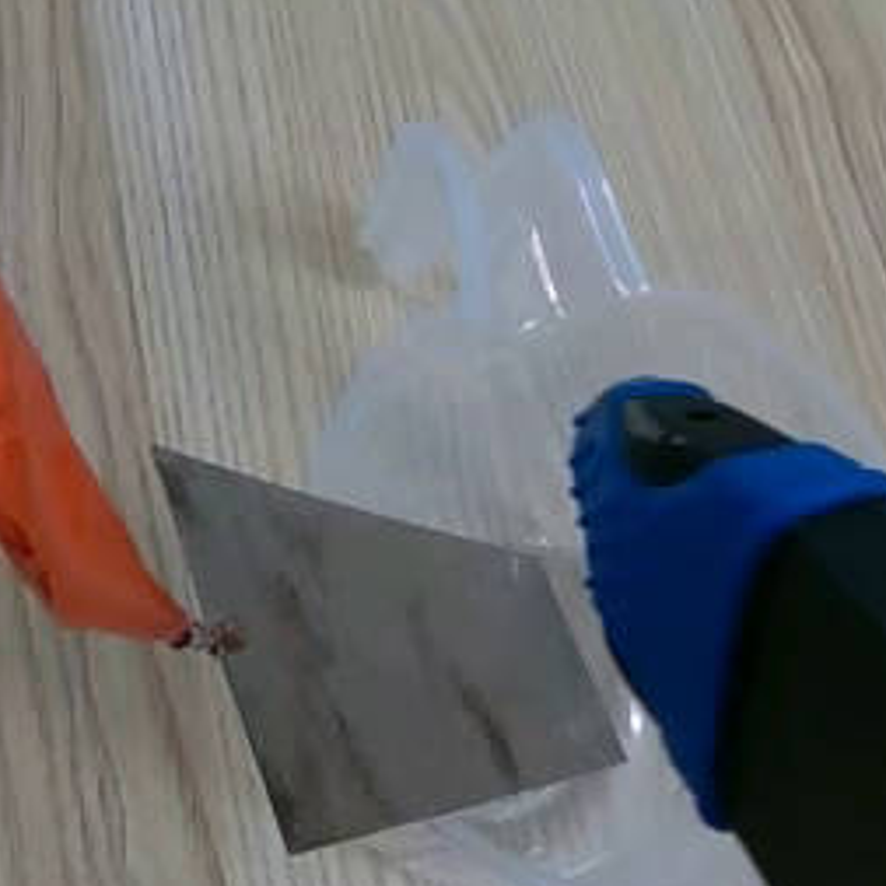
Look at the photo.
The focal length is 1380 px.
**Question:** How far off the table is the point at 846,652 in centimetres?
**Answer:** 18 centimeters

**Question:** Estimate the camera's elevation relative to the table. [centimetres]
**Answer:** 26 centimeters

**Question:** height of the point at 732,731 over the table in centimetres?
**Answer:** 16 centimeters

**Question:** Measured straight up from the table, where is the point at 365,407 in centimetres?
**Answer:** 0 centimeters

